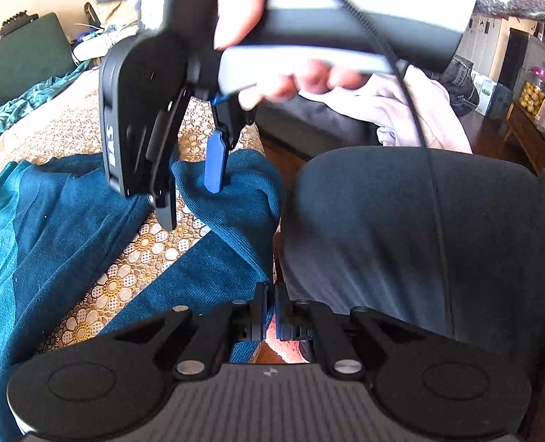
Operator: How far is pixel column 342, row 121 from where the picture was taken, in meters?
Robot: 0.411 m
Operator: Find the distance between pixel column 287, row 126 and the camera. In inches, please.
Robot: 15.8 in
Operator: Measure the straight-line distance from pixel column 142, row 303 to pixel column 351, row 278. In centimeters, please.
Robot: 16.1 cm
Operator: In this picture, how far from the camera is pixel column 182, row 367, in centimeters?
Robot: 5.7 cm
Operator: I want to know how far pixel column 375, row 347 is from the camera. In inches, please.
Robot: 2.7 in
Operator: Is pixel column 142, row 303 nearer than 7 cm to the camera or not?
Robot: no
